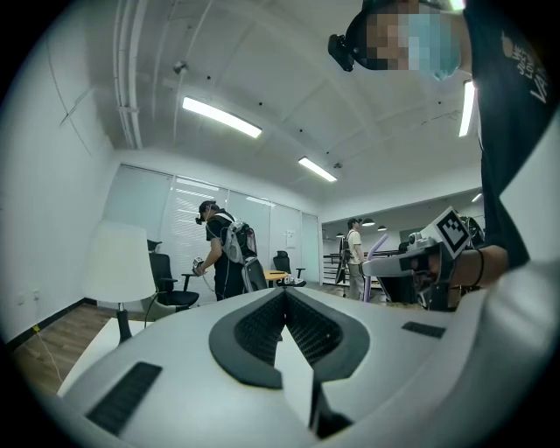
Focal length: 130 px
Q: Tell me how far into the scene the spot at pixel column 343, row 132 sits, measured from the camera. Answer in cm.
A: I'd say 252.9 cm.
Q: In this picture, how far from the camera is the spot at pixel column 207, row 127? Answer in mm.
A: Maybe 2202 mm.
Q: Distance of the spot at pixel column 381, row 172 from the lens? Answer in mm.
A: Maybe 3295 mm.
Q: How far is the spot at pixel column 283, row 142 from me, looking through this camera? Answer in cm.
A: That's 278.6 cm.
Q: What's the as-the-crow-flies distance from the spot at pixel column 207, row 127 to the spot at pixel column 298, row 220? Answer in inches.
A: They're about 126.3 in apart.
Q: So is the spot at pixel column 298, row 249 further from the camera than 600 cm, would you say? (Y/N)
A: N.
